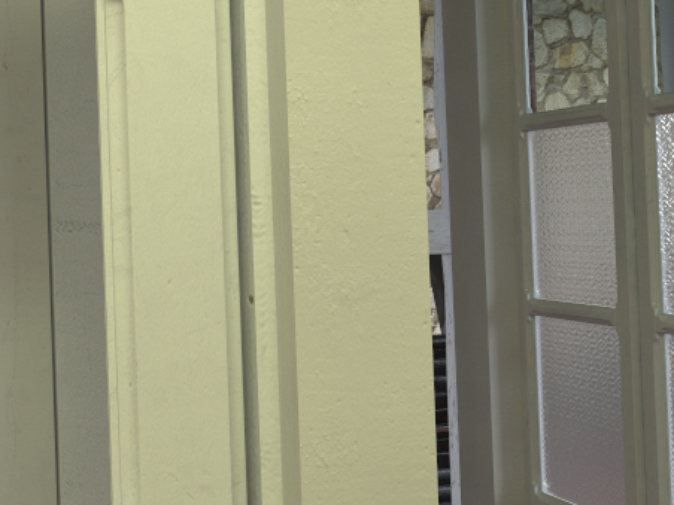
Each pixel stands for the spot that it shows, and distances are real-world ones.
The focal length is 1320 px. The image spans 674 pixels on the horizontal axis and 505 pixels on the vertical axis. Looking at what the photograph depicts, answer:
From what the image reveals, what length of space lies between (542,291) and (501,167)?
31cm

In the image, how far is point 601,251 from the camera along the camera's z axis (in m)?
2.90

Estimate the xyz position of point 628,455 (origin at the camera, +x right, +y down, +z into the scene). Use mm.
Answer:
(590, 412, 2828)

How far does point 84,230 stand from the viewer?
1729 mm

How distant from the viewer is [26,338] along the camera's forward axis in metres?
1.72

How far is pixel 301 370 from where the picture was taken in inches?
35.5

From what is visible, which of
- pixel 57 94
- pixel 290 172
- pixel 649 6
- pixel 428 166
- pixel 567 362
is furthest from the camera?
pixel 428 166

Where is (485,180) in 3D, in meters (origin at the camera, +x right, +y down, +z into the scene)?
(0.35, -0.17, 3.18)

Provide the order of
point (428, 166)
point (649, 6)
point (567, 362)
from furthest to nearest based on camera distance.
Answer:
1. point (428, 166)
2. point (567, 362)
3. point (649, 6)

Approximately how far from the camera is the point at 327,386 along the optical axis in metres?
0.91

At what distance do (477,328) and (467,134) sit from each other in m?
0.47

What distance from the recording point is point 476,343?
325cm

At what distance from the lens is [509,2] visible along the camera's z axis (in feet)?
10.4

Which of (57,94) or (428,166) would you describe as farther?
(428,166)

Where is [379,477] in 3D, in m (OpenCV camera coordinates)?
(0.03, 0.15, 0.92)

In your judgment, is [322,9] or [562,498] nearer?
[322,9]

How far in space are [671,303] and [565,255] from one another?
0.39 m

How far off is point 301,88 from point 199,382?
0.21 meters

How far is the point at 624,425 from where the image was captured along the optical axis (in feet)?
9.31

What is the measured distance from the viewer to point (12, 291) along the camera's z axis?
1708mm

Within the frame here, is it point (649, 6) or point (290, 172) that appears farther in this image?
point (649, 6)

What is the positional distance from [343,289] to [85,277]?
885 mm

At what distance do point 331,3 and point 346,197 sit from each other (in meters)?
0.13
